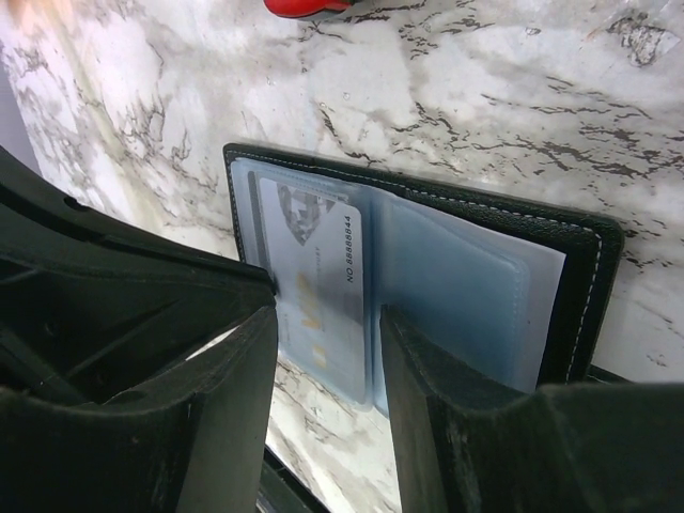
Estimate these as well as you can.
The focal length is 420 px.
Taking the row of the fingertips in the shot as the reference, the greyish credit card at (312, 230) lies above it.
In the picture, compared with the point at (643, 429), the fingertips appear higher.
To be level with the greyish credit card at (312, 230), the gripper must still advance 2.7 cm.
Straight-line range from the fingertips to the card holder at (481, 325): 5.4 cm.
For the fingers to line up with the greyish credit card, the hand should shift 0.6 cm to the left.
